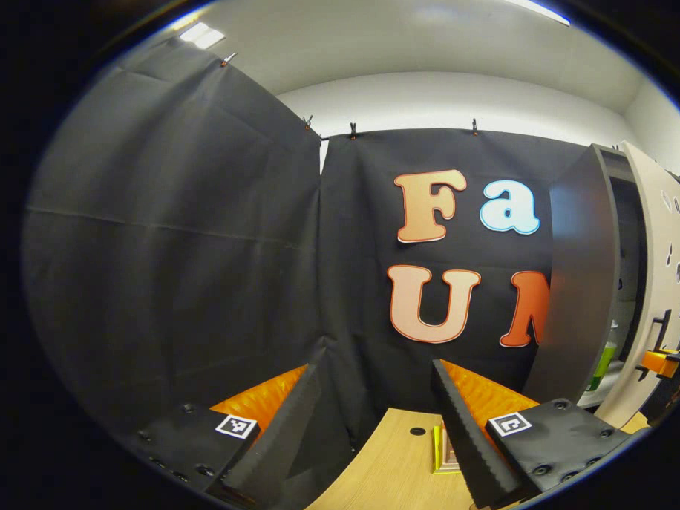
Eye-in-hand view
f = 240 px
Prompt: Ranking the point at (x=254, y=403) and the point at (x=492, y=123) by distance from the camera, which comes out farther?
Response: point at (x=492, y=123)

Prompt: Ranking the point at (x=462, y=85) and the point at (x=499, y=128) by distance from the camera, which comes out farther?
Response: point at (x=462, y=85)

Prompt: Ranking the point at (x=479, y=191) and the point at (x=361, y=141) by distance from the camera, which comes out farther?
Response: point at (x=361, y=141)

Prompt: What's the camera's distance to the point at (x=452, y=246) (millimetres)? Leave out the unit.
Response: 824

